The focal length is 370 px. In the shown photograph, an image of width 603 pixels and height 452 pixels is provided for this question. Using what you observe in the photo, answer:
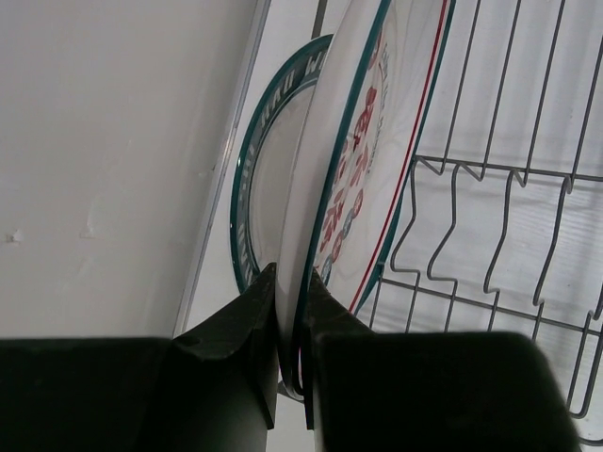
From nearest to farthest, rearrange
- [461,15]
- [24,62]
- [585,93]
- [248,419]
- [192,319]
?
[248,419], [24,62], [585,93], [461,15], [192,319]

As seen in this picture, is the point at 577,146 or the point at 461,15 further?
the point at 461,15

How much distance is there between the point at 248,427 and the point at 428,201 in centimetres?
28.9

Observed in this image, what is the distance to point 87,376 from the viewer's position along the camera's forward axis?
0.105 ft

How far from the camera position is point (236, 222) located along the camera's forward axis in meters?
0.17

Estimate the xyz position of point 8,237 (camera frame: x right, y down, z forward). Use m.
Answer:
(-0.220, 0.005, 0.271)

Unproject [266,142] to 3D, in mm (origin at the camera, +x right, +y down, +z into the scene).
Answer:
(-19, -45, 187)

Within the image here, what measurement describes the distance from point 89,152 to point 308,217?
0.29 metres

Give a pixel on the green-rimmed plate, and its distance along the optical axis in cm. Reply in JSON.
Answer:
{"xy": [268, 169], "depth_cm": 19.1}

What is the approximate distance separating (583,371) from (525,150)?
0.18m

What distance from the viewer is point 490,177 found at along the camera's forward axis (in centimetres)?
30.7

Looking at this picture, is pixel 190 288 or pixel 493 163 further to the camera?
pixel 190 288

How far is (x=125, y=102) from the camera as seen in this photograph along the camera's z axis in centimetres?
32.9

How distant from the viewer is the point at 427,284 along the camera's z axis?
0.32 meters

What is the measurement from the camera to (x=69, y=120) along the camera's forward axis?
0.947 feet

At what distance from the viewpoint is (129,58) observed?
322mm

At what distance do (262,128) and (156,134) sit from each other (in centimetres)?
23.6

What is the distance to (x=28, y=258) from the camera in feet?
0.95
